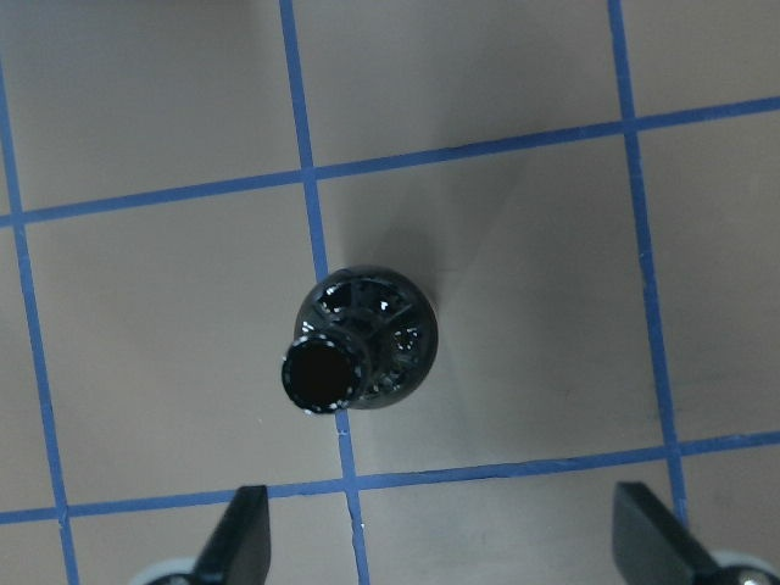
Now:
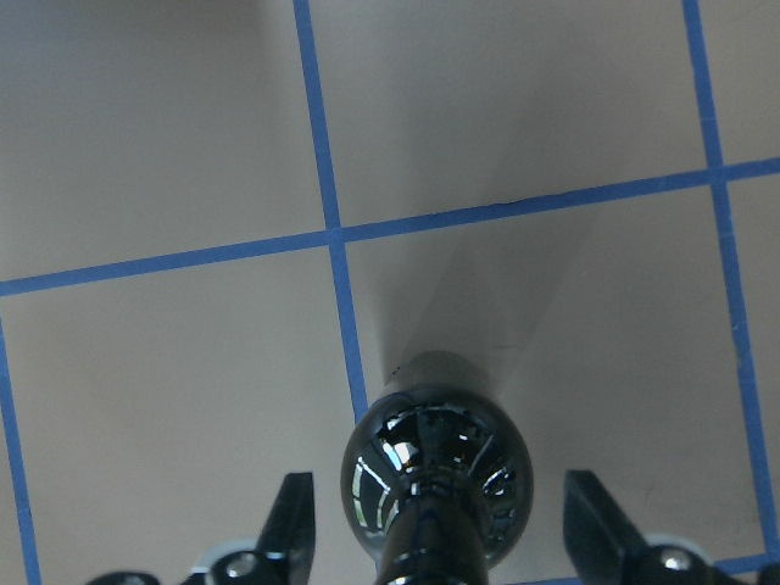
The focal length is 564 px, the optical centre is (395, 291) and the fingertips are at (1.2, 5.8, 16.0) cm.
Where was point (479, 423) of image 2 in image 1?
[402, 295]
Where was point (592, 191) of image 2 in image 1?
[525, 138]
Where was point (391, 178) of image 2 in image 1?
[357, 126]
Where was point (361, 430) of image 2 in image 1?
[309, 296]
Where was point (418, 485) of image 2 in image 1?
[342, 318]
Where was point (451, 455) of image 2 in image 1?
[374, 307]
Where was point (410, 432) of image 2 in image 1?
[345, 297]
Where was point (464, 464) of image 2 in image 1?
[383, 317]
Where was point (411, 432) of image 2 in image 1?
[346, 297]
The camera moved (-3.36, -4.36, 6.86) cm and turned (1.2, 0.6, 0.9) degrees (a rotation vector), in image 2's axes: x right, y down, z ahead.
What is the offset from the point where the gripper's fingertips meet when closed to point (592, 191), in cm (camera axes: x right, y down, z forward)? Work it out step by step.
Same point in image 1: (525, 138)
Lens distortion: small
With the camera's turn undone = (525, 138) rotated by (-1.2, -0.6, -0.9) degrees = (516, 149)
Parallax in x = 516 - 592 = -76 px
Pixels from centre = 516 - 395 = 121 px
Depth = (focal length · move right - pixels from centre · move ahead) / parallax = (564 · (-3.36) - 121 · 6.86) / (-76) = (-1895.04 - 830.06) / (-76) = -2725.1 / (-76) = 35.9 cm
Right of the camera = (x - centre x) · depth / focal length = (592 - 395) · 35.9 / 564 = 12.5 cm
Down from the camera = (y - centre y) · depth / focal length = (191 - 291) · 35.9 / 564 = -6.4 cm
Offset = (right, down, depth) - fingertips = (12.5, -6.4, 35.9) - (1.2, 5.8, 16.0) = (11.3, -12.2, 19.9) cm
If I closed now, would that point be between the fingertips? no
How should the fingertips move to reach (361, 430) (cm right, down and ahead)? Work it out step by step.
Same point in image 1: (309, 296)
Lens distortion: small
With the camera's turn undone = (309, 296) rotated by (-1.2, -0.6, -0.9) degrees = (303, 309)
Parallax in y = 309 - 430 = -121 px
Pixels from centre = 309 - 291 = 18 px
Depth = (focal length · move down - pixels from centre · move ahead) / parallax = (564 · (-4.36) - 18 · 6.86) / (-121) = (-2459.04 - 123.48) / (-121) = -2582.52 / (-121) = 21.3 cm
Right of the camera = (x - centre x) · depth / focal length = (361 - 395) · 21.3 / 564 = -1.3 cm
Down from the camera = (y - centre y) · depth / focal length = (430 - 291) · 21.3 / 564 = 5.2 cm
Offset = (right, down, depth) - fingertips = (-1.3, 5.2, 21.3) - (1.2, 5.8, 16.0) = (-2.5, -0.6, 5.3) cm
If I closed now, would that point be between the fingertips? no
